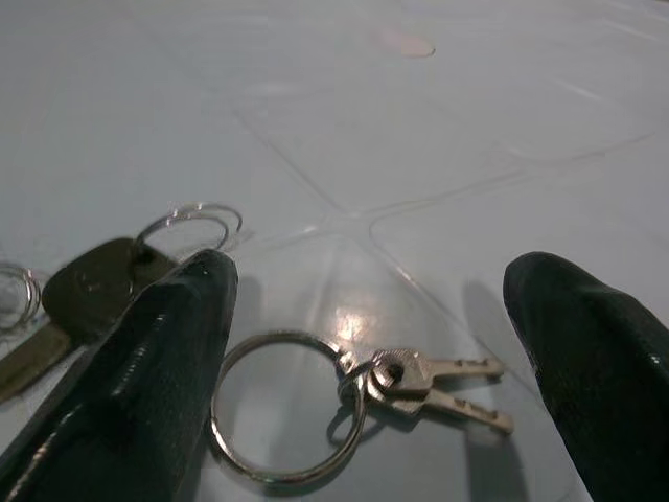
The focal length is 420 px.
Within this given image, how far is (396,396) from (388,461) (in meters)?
0.016

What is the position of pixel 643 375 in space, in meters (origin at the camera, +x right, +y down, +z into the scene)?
(0.044, 0.019, 0.061)

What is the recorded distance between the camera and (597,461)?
2.79 inches

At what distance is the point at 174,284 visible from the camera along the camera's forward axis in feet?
0.249

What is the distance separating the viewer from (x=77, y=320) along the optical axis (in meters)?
0.116

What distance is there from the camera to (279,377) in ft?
0.364

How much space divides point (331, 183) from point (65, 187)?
10.1cm

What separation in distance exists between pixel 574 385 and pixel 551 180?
14.5 centimetres

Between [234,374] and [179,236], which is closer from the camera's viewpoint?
[234,374]

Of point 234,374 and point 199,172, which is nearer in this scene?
point 234,374

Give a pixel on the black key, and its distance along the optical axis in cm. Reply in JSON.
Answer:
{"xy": [94, 276], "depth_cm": 12.7}

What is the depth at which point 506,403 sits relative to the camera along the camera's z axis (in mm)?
111

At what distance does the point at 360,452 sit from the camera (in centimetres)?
10.0

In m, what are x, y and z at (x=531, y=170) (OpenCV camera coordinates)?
(0.093, -0.034, 0.200)

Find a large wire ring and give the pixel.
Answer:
(287, 407)

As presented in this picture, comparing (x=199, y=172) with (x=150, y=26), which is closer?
(x=199, y=172)

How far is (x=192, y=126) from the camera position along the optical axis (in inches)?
7.85

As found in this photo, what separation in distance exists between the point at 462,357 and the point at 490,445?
2.4cm

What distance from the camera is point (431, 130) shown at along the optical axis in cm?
21.9
